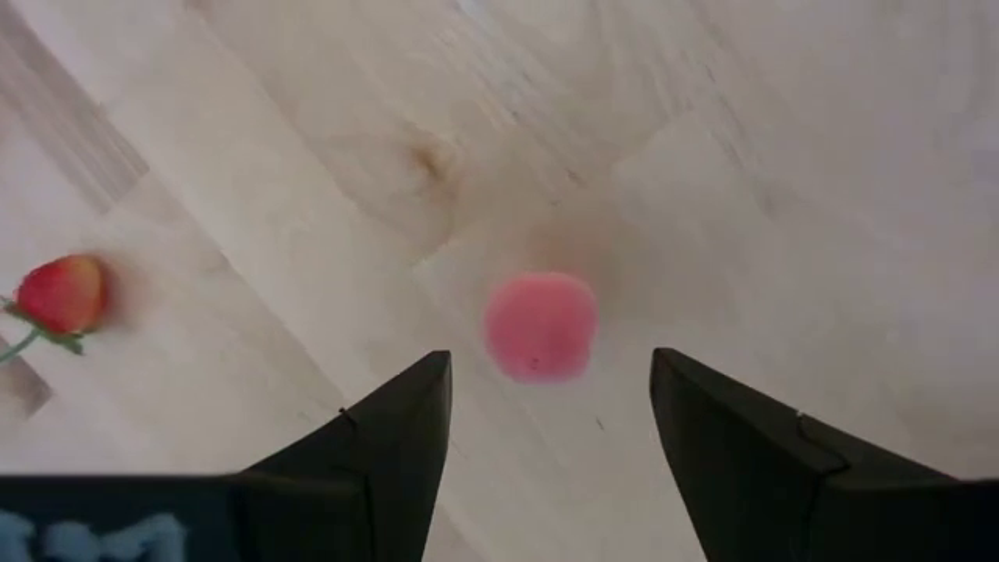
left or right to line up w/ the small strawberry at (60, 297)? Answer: left
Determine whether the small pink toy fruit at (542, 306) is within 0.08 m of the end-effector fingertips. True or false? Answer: True.
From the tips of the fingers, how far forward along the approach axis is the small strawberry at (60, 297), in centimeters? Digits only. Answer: 5.3
